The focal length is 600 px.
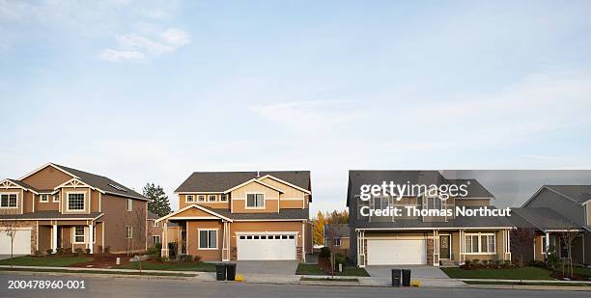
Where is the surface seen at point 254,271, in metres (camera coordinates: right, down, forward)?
(-2.58, 7.70, 37.84)

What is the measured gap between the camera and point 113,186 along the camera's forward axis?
2141 inches

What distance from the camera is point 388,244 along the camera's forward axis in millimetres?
43500

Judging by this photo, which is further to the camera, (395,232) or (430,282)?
(395,232)

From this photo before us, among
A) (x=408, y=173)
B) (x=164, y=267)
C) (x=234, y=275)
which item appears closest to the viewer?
(x=234, y=275)

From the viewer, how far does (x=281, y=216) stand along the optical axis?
46.4 meters

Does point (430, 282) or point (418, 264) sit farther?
point (418, 264)

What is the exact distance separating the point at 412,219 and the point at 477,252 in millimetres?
5150

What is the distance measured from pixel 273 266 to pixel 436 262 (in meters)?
11.5

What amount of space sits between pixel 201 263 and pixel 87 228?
1334cm

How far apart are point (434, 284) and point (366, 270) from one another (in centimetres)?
775

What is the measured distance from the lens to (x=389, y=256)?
43.3 meters

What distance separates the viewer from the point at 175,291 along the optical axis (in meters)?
25.5

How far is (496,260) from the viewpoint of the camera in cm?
4156

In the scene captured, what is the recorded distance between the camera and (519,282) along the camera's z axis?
111ft

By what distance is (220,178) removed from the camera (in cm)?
5381

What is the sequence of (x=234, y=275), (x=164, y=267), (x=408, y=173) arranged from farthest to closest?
(x=408, y=173) > (x=164, y=267) > (x=234, y=275)

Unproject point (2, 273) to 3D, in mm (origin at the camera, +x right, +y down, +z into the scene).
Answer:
(-16375, 6960, 33688)

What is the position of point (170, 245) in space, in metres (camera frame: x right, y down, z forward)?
(-9.61, 7.42, 46.31)

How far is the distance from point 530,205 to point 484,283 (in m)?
22.2

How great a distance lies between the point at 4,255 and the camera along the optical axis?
47156 millimetres

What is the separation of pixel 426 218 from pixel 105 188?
2652cm

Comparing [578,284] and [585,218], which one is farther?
[585,218]
